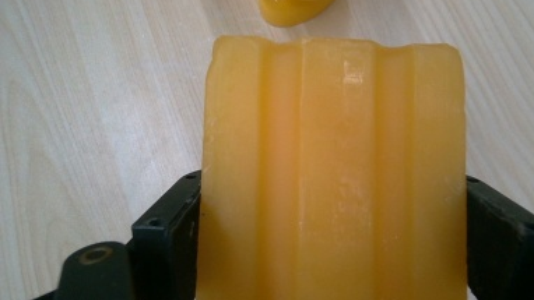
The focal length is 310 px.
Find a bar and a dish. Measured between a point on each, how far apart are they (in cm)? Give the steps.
Bar: at (336, 184), depth ≈ 7.3 cm
Dish: at (294, 10), depth ≈ 16.1 cm
Gap across the image ≈ 8.7 cm
Depth gap = 16.1 - 7.3 = 8.8 cm
Total distance = sqrt(gap across the image^2 + depth gap^2) = sqrt(8.7^2 + 8.8^2) = 12.4 cm
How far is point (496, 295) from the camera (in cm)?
6.8
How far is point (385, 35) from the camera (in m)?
0.177
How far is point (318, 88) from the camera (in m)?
0.074
